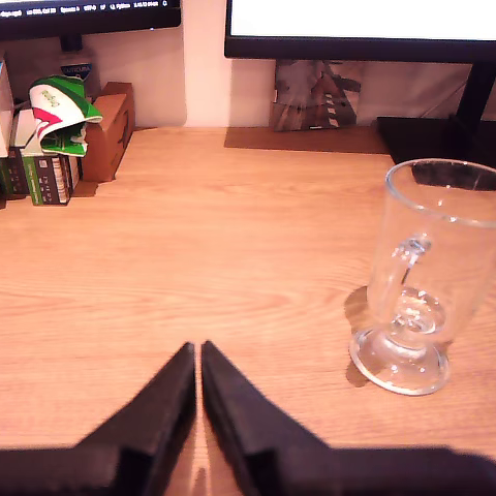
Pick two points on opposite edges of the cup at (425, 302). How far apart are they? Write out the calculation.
True size ≈ 12.7 cm
Endpoints: (406, 394), (457, 160)
Size in the image = √((457 - 406)² + (394 - 160)²) = 239 px
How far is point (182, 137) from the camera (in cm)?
56.5
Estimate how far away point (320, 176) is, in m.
0.476
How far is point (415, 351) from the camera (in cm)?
27.1
